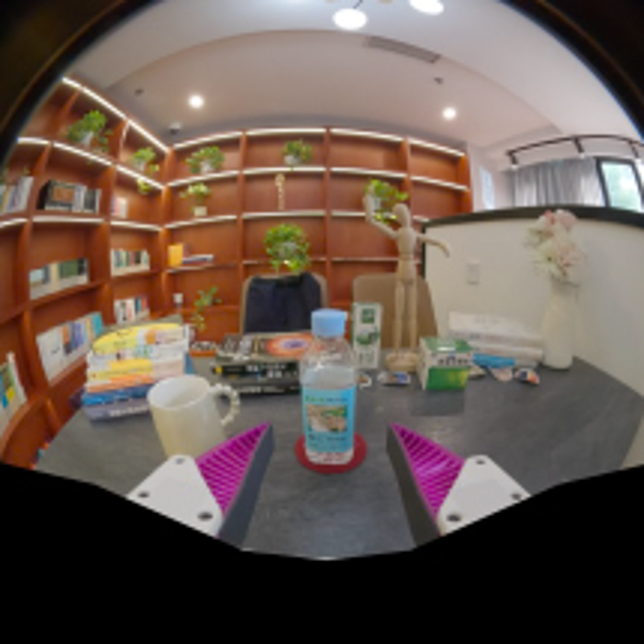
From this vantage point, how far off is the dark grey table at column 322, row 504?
20.8 centimetres.
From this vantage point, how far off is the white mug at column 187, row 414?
23.2 centimetres.
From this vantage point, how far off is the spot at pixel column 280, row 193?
214.3 centimetres.
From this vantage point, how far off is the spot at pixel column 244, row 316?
106.0 centimetres.
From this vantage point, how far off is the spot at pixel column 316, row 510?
19.9 centimetres.
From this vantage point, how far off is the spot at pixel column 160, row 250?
210.8 centimetres.
